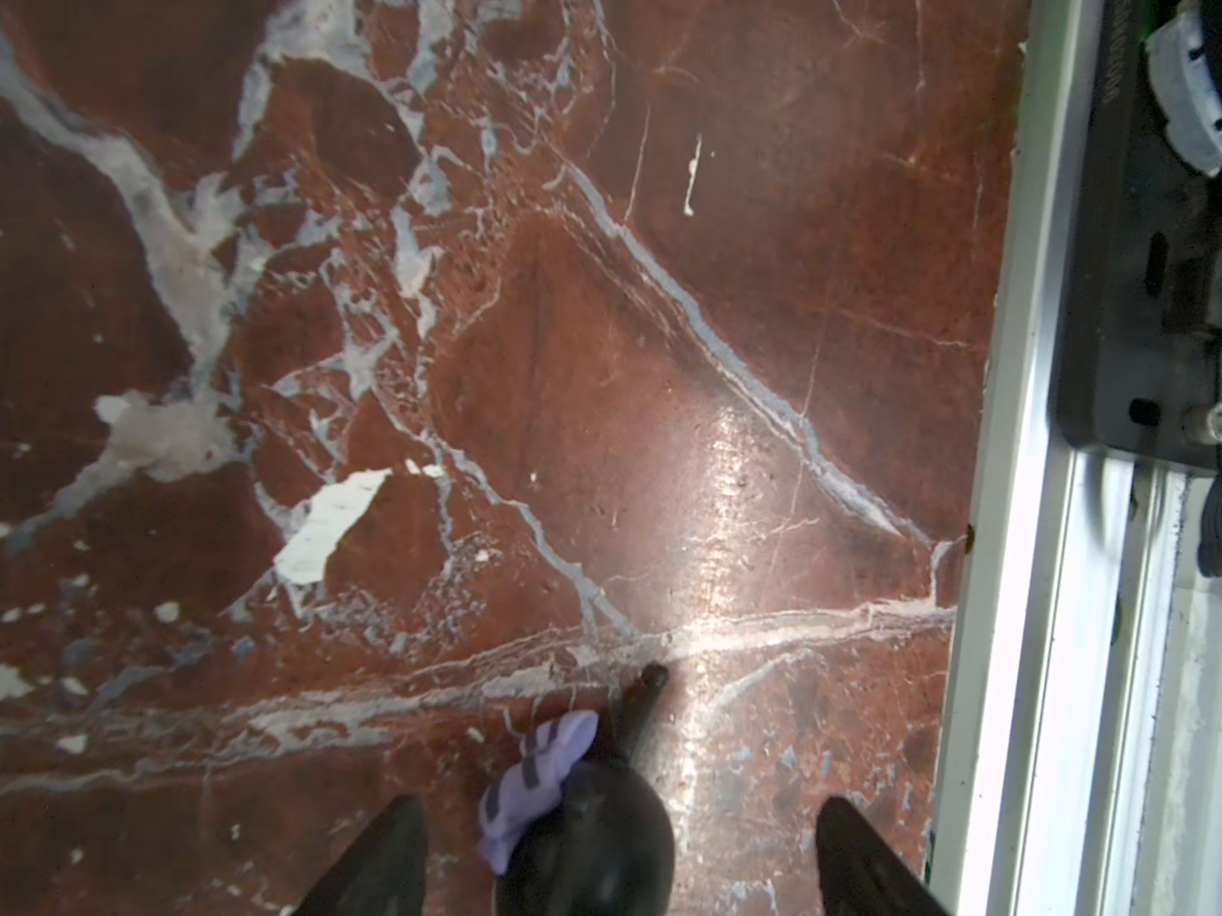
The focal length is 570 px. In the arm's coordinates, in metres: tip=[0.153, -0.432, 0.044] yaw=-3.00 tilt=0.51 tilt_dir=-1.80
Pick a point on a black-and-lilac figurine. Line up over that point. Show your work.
Black-and-lilac figurine: at (583, 870)
Where the gripper would land: (596, 759)
Error right in the image ≈ -0.006 m
Error up in the image ≈ -0.009 m
Image right, in the arm's axes = (cos(yaw), sin(yaw)) = (cos(-3.00), sin(-3.00)) = (-0.990, -0.141)
Image up, in the arm's axes = (-sin(yaw), cos(yaw)) = (0.141, -0.990)
Move = error right · image right + error up · image up = -0.006 · (-0.990, -0.141) + (-0.009) · (0.141, -0.990) = (0.005, 0.010) m
Goal = tip + move = (0.153, -0.432) + (0.005, 0.010) = (0.158, -0.422) m
Distance to move = √(0.005² + 0.010²) = 0.011 m
Lined up before the move (within 0.02 m)? 0.011 < 0.02, so yes
